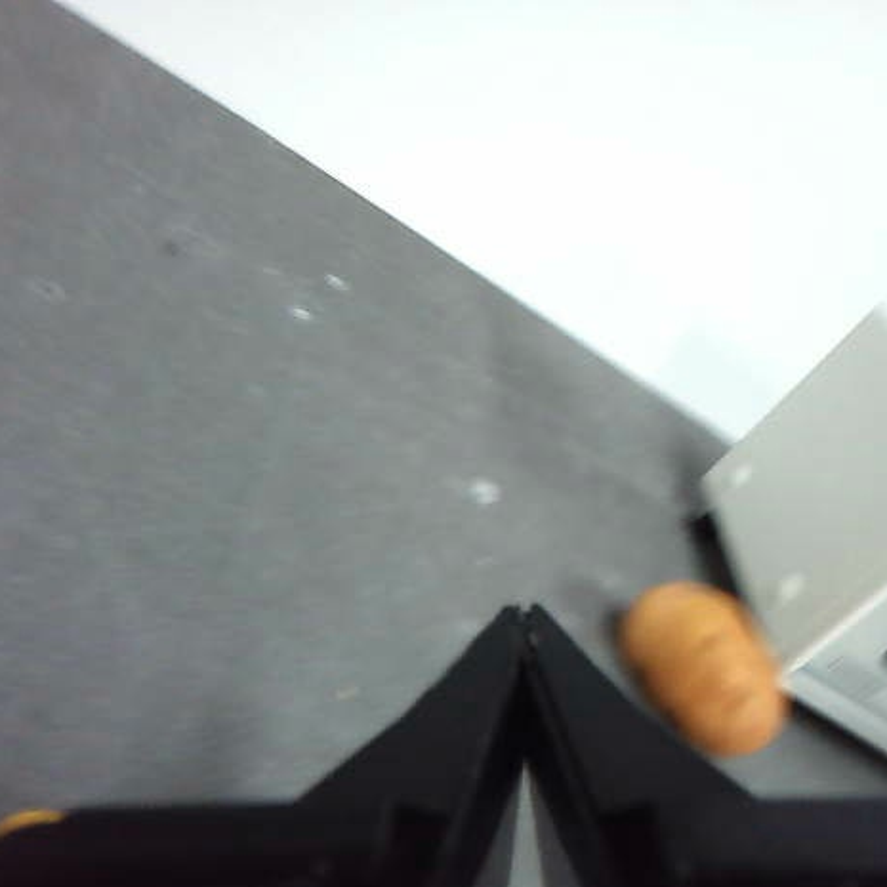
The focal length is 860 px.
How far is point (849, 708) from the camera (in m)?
0.51
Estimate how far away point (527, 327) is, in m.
0.75
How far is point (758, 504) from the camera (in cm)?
57.7
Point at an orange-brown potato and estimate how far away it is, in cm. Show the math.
Pixel: (687, 638)
Endpoints: (655, 588), (756, 748)
Span in pixels = √((756 - 655)² + (748 - 588)²) = 189 px
True span ≈ 8.9 cm
Depth = focal length · true span / span in pixels = 860 · 8.9 / 189 = 40.5 cm
